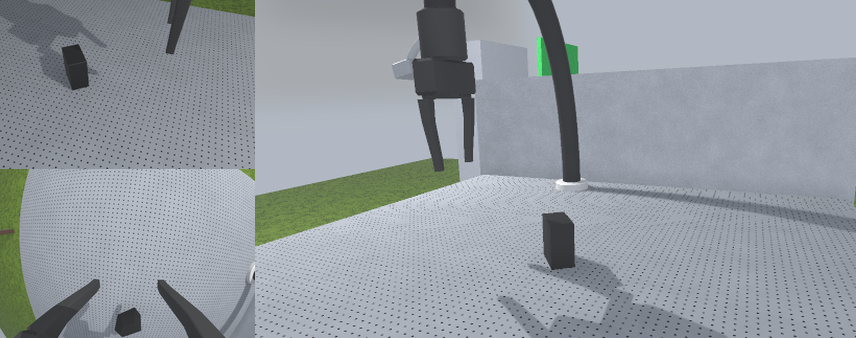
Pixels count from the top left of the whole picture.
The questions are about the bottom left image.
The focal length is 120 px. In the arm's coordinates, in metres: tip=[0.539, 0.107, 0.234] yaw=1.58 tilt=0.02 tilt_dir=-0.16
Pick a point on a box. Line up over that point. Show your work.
Box: at (128, 322)
Where the gripper would land: (131, 258)
Error right in the picture ≈ -0.008 m
Error up in the picture ≈ -0.160 m
Picture right, in the arm's axes = (cos(yaw), sin(yaw)) = (cos(1.58), sin(1.58)) = (-0.009, 1.000)
Picture up, in the arm's axes = (-sin(yaw), cos(yaw)) = (-1.000, -0.009)
Move = error right × picture right + error up × picture up = -0.008 × (-0.009, 1.000) + (-0.160) × (-1.000, -0.009) = (0.160, -0.007) m
New position = tip + move = (0.539, 0.107) + (0.160, -0.007) = (0.699, 0.100) m
Length of the move = √(0.160² + (-0.007)²) = 0.160 m
Lined up to begin with (within 0.02 m)? 0.160 ≥ 0.02, so no
